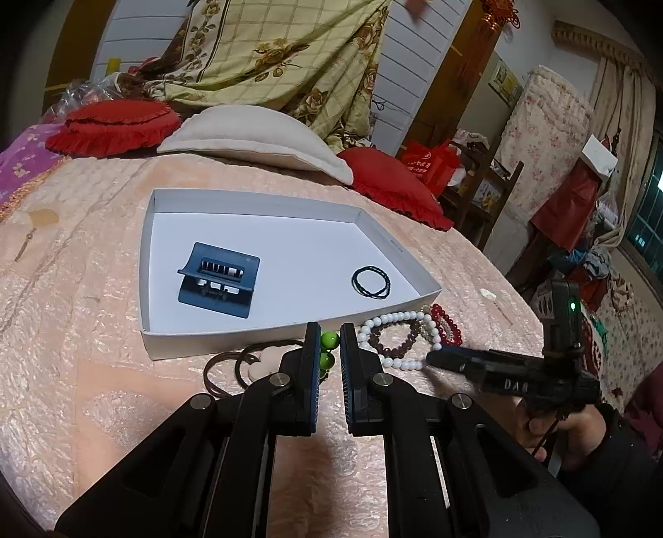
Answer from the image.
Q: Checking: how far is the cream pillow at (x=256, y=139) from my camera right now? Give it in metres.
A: 0.459
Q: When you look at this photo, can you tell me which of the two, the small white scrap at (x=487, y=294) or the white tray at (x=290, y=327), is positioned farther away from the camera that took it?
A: small white scrap
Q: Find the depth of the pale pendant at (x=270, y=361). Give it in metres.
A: 0.177
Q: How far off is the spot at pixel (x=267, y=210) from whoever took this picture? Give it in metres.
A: 0.348
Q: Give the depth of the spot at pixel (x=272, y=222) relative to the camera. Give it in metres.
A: 0.342
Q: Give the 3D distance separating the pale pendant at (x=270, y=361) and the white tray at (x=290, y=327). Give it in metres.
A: 0.030
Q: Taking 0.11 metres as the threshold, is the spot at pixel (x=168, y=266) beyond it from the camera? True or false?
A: True
